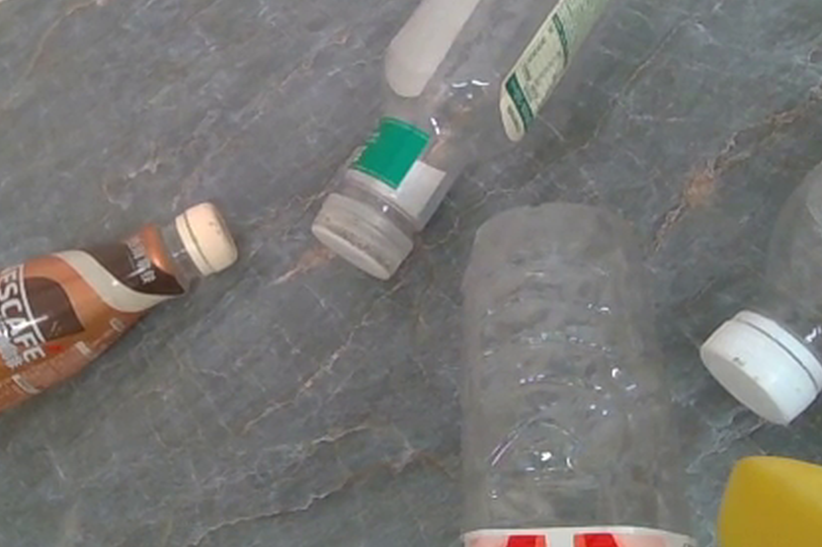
Question: How wide is the green label @ (398, 143) from the gripper's point of view, in cm?
Answer: 2.1 cm

Question: What distance is the white-capped bottle @ (477, 60) from the camera at?
A: 30.9 cm B: 10.6 cm C: 18.1 cm
Answer: A

Question: Length of the straight line joining the green label @ (398, 143) and the white cap @ (753, 356)?
A: 29.2 cm B: 14.8 cm C: 57.8 cm
Answer: B

Question: depth of the brown-labelled bottle @ (28, 326)
A: 133.7 cm B: 67.3 cm C: 33.8 cm
Answer: C

